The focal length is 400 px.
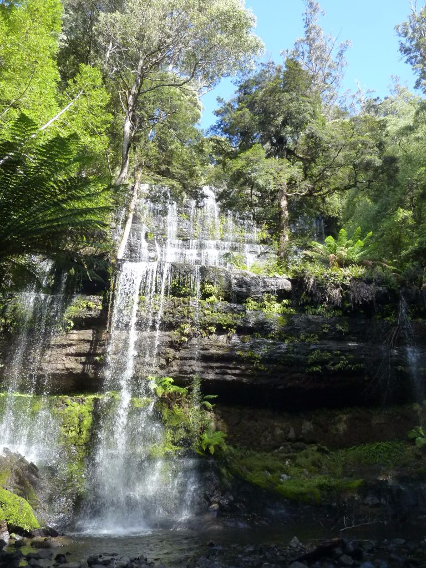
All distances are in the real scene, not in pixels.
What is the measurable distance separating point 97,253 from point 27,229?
23.6 feet

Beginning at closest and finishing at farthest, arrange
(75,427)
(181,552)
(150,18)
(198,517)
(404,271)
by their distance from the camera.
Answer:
(181,552)
(198,517)
(75,427)
(404,271)
(150,18)

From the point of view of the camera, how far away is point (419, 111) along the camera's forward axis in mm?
15414

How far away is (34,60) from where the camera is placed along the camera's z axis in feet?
33.8

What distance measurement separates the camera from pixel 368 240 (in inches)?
626

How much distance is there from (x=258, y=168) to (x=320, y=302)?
5.20m

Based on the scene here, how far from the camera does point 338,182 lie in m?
15.7

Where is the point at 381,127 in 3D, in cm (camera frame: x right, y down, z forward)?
(651, -602, 1532)

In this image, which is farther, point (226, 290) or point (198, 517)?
point (226, 290)

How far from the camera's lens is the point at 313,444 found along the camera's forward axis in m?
10.3

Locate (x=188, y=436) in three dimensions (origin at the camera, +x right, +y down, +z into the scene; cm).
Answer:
(-58, 364, 949)

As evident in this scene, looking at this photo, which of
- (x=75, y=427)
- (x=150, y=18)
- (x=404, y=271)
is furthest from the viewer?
(x=150, y=18)

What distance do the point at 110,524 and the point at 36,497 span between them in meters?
1.44

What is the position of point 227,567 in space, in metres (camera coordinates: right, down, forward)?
(0.16, 3.26, 4.57)

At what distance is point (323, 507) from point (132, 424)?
4611 mm

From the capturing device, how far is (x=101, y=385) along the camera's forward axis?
10.2 meters

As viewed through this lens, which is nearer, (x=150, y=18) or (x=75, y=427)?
(x=75, y=427)

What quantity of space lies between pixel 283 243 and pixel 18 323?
8.63m

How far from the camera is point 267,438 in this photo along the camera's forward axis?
10344 mm

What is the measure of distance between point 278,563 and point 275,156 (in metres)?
14.2

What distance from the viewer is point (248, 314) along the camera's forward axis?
10828mm

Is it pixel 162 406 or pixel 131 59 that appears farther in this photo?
pixel 131 59

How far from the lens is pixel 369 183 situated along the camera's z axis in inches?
598
